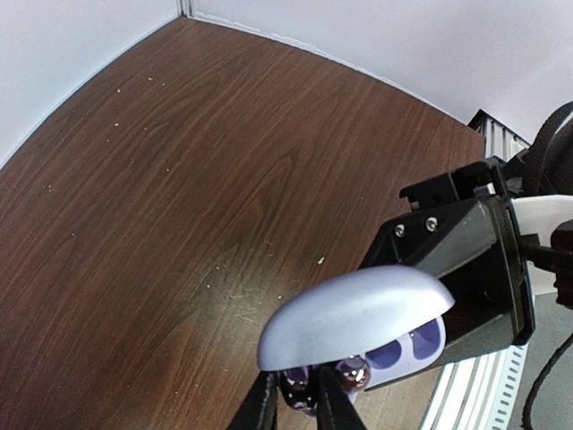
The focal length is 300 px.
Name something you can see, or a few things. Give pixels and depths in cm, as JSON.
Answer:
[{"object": "lid", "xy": [358, 309], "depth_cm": 7.5}]

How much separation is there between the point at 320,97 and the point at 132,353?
0.44 meters

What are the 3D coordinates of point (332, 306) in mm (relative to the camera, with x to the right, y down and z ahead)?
(10, 22, 77)

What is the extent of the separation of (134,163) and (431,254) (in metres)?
0.38

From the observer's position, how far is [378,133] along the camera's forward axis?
16.85 inches

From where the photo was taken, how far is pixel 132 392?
0.24 m

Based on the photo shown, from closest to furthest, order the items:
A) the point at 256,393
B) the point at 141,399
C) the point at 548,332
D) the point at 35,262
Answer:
the point at 256,393
the point at 141,399
the point at 35,262
the point at 548,332

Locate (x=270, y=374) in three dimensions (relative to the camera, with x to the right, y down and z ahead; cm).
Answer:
(-0.7, 4.6, 8.5)

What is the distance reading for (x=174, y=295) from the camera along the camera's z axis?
294 mm

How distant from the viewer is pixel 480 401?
269mm

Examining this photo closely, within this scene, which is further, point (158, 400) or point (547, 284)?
point (158, 400)

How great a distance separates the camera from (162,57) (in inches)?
18.43

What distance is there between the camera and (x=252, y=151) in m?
0.39

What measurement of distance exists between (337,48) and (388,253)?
21.72 inches

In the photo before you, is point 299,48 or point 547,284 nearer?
point 547,284

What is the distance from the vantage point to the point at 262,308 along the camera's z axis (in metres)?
0.30

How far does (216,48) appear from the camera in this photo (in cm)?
49.0

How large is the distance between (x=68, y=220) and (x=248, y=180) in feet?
0.80
